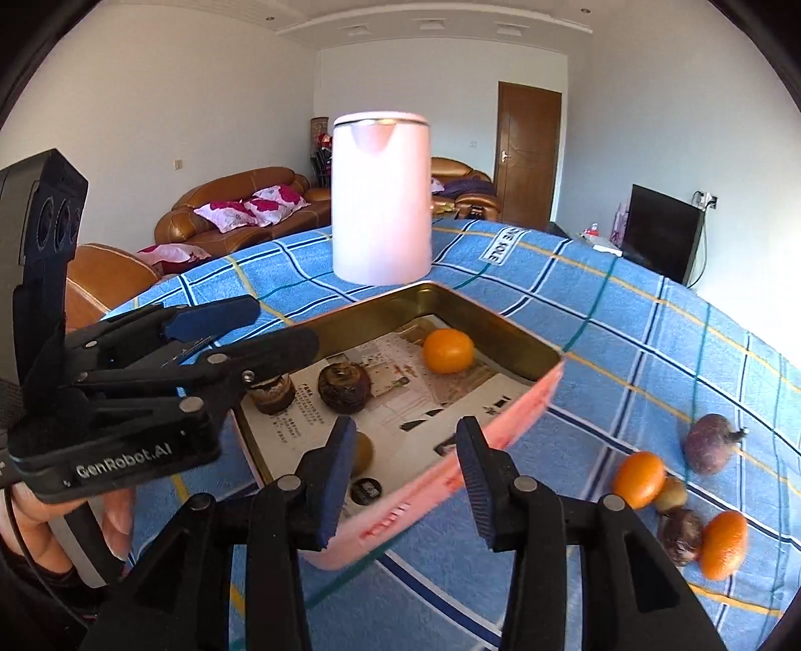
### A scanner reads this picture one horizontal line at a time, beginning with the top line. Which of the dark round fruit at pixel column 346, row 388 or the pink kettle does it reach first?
the pink kettle

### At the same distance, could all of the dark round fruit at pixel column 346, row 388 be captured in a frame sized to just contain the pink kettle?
yes

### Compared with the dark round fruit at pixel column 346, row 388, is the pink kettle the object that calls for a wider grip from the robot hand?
yes

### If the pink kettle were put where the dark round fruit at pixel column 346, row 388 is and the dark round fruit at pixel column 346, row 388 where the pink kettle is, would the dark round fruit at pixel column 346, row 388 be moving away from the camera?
yes

